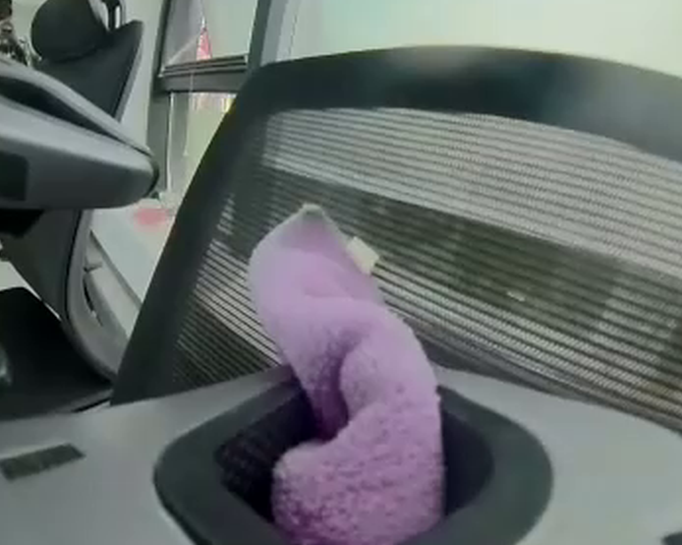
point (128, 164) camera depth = 109 mm.
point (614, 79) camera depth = 94 mm.
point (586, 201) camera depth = 120 mm.
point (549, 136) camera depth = 125 mm.
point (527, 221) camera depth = 136 mm.
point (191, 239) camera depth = 224 mm.
